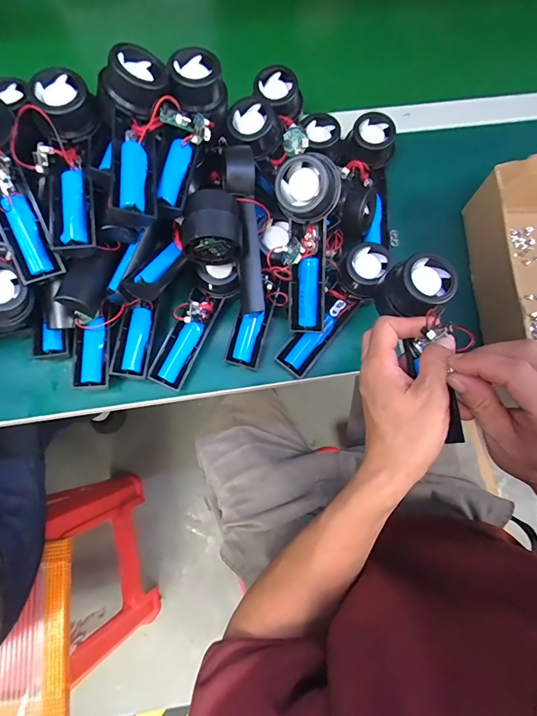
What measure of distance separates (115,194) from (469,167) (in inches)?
16.93

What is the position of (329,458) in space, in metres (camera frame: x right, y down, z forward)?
(0.088, 0.145, 0.544)

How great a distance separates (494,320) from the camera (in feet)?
1.281

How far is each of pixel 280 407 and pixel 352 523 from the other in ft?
1.177

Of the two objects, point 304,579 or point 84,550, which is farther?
point 84,550

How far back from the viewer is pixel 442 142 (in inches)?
19.05

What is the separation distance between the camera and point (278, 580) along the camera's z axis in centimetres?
31.6

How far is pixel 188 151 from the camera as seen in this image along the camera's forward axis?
0.342 m

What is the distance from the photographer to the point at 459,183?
477 millimetres

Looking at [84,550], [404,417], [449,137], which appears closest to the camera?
[404,417]

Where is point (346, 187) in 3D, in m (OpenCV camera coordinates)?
(0.081, -0.177, 0.393)

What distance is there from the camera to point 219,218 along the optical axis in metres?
0.326

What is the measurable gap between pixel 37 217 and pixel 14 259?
42mm

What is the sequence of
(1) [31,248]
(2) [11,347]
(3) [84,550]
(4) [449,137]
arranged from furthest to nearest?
(3) [84,550]
(4) [449,137]
(2) [11,347]
(1) [31,248]

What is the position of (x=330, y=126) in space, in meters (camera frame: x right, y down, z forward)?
(0.069, -0.258, 0.423)

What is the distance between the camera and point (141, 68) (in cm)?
33.3

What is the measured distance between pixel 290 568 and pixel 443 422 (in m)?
0.172

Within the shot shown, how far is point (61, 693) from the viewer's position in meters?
0.534

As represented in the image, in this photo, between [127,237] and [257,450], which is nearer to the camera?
[127,237]

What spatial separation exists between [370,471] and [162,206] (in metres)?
0.278

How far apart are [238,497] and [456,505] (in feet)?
0.930

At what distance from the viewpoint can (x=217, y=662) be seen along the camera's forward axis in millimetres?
290

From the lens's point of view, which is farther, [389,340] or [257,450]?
[257,450]
